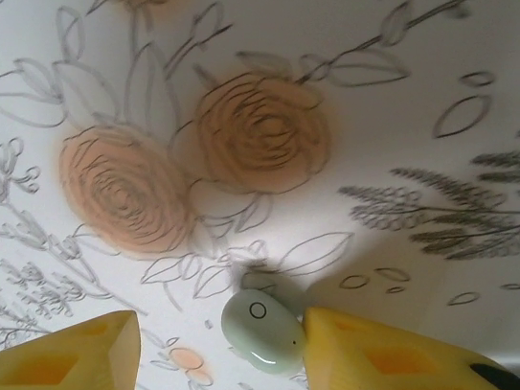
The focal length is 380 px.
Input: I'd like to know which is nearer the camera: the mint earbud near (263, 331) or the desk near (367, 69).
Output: desk
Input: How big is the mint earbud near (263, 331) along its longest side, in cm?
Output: 2
